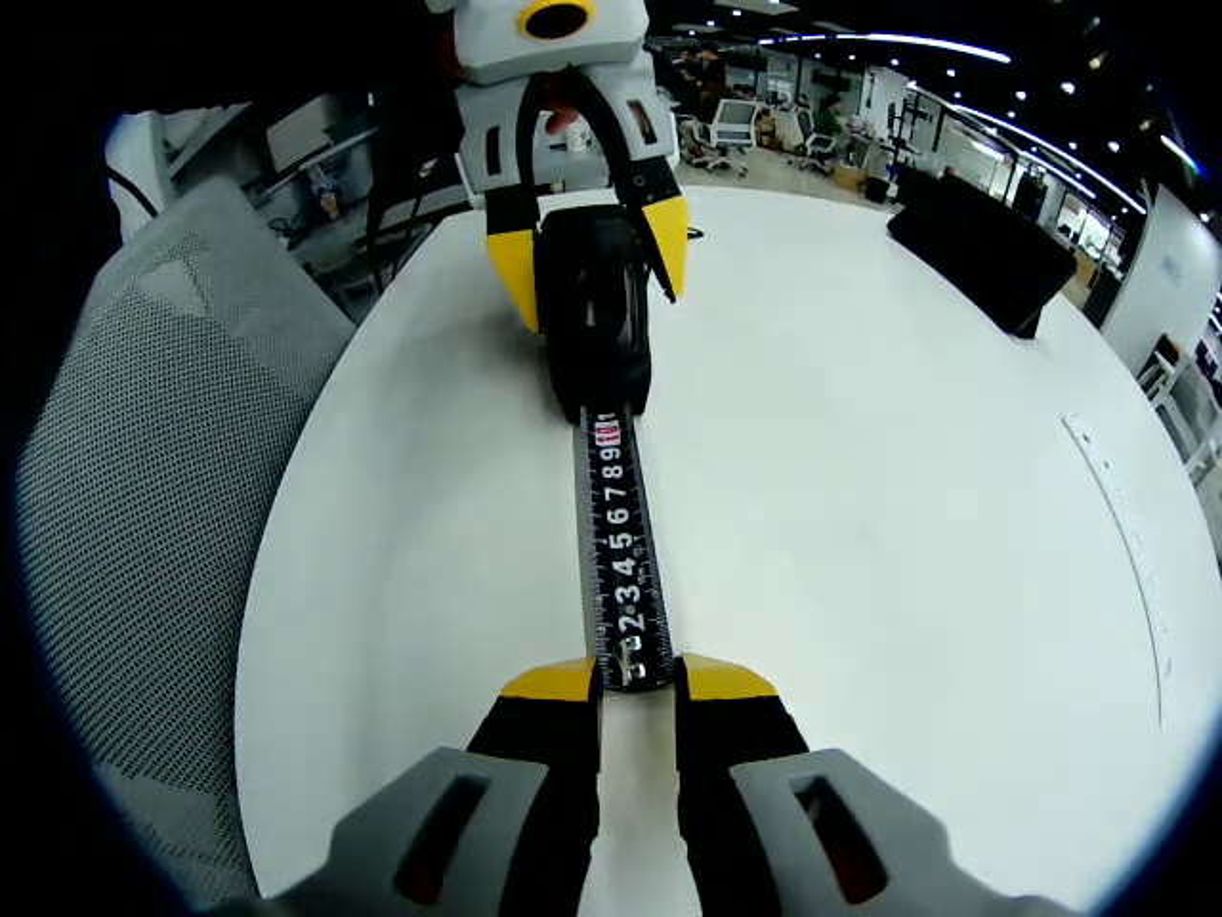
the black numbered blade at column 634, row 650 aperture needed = 0.9 inches.
